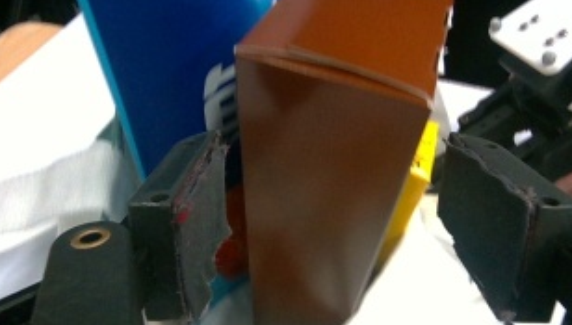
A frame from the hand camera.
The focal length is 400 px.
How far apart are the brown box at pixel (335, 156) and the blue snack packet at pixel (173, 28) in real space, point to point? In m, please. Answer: 0.056 m
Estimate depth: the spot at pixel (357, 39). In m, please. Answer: 0.104 m
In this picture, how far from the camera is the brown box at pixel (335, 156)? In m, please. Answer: 0.112 m
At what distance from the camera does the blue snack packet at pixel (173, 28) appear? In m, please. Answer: 0.108 m
